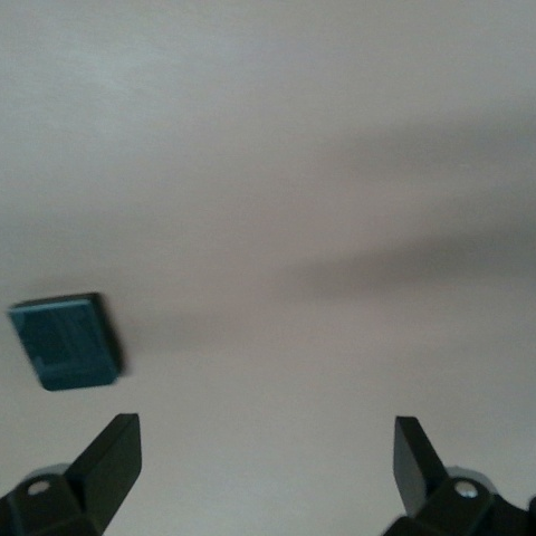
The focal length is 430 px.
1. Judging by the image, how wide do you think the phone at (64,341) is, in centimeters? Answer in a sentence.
The physical width of the phone at (64,341) comes out to 7.8 centimeters.
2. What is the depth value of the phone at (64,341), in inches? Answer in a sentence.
The camera is separated from the phone at (64,341) by 14.2 inches.
